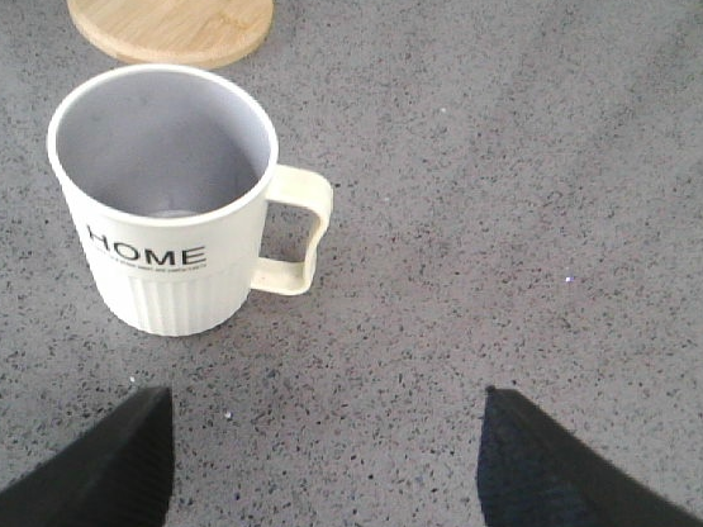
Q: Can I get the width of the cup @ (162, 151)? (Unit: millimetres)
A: 82
